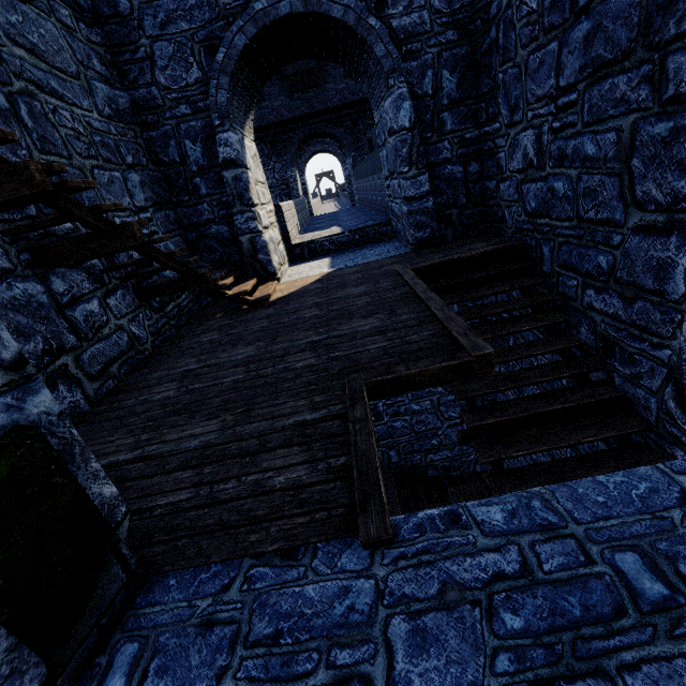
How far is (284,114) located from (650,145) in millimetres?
16109

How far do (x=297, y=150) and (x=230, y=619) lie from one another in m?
19.4

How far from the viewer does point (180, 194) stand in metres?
6.46

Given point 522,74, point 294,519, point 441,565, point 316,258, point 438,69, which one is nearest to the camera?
point 441,565

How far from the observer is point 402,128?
599 centimetres

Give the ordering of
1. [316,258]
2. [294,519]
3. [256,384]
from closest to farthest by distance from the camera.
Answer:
[294,519] < [256,384] < [316,258]

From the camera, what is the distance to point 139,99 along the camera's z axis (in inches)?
229

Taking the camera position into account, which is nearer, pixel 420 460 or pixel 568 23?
pixel 568 23

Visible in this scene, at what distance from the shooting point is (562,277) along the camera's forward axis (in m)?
4.94

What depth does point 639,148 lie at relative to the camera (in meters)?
3.30

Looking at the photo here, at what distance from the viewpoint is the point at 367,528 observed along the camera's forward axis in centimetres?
161

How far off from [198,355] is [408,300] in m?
2.77

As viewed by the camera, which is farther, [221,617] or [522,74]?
[522,74]

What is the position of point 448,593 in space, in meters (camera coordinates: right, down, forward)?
(0.41, 0.98, 1.34)

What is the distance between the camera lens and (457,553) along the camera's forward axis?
1473 millimetres

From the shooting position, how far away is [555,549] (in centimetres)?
140

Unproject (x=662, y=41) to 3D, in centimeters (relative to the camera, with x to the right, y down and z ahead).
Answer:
(268, -252, 287)

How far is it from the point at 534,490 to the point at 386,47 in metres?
6.86

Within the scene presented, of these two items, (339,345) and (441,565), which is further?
(339,345)

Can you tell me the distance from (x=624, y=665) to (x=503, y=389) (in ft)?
11.2

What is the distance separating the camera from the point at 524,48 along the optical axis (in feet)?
15.2

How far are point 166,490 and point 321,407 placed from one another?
3.81 feet

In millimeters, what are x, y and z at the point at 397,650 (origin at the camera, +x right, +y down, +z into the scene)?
(192, 1090, 1218)
